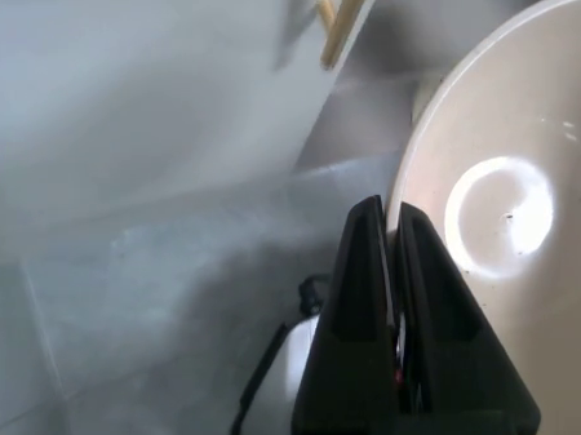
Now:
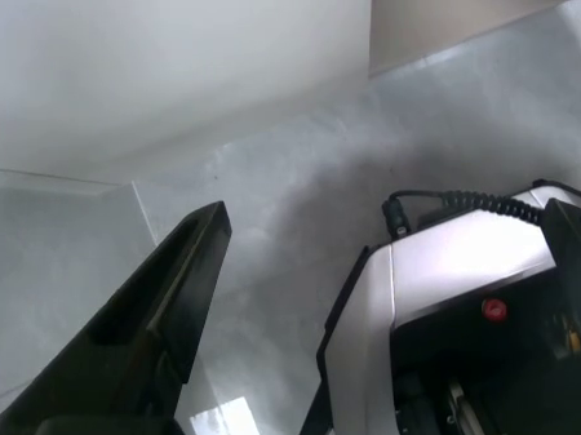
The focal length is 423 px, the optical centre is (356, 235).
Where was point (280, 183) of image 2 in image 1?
[190, 265]
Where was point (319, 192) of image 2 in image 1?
[228, 276]
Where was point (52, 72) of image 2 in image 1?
[43, 153]
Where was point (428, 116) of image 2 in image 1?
[329, 214]
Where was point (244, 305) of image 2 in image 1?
[138, 389]
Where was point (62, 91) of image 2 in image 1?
[39, 167]
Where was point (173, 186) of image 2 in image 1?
[72, 262]
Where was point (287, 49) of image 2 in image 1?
[238, 154]
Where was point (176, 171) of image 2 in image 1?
[77, 246]
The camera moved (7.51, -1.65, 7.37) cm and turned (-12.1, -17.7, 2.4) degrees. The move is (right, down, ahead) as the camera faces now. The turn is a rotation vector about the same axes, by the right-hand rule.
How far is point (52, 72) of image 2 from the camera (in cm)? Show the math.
In image 1: (43, 153)
Lens distortion: small
Corrected for the turn = (43, 153) rotated by (12.1, 17.7, -2.4) degrees = (197, 85)
Disparity in x = 197 - 52 = 145 px
Pixels from centre = 197 - 356 = -159 px
Depth = (focal length · move right - pixels from centre · move ahead) / disparity = (423 · 7.51 - (-159) · 7.37) / 145 = (3176.73 - (-1171.83)) / 145 = 4348.56 / 145 = 30.0 cm
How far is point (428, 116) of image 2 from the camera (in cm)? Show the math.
In image 1: (329, 214)
Lens distortion: small
Corrected for the turn = (329, 214) rotated by (12.1, 17.7, -2.4) degrees = (461, 118)
Disparity in x = 461 - 428 = 33 px
Pixels from centre = 461 - 356 = 105 px
Depth = (focal length · move right - pixels from centre · move ahead) / disparity = (423 · 7.51 - 105 · 7.37) / 33 = (3176.73 - 773.85) / 33 = 2402.88 / 33 = 72.8 cm
